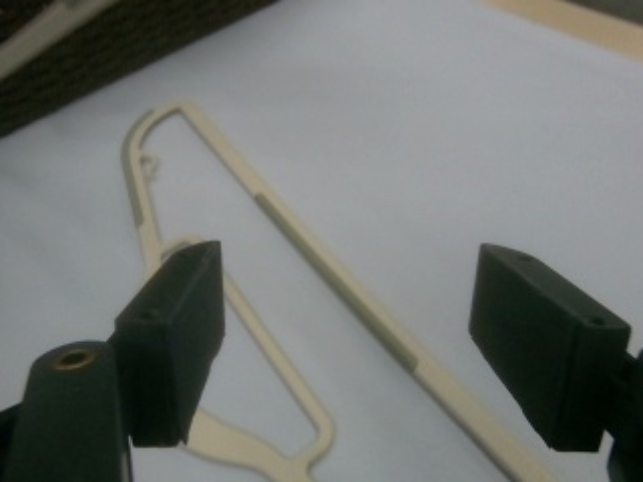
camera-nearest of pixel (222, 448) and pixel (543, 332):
pixel (543, 332)
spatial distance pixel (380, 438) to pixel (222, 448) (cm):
7.3
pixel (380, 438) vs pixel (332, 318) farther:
pixel (332, 318)
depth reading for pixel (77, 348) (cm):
6.8
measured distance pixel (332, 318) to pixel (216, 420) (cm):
7.8
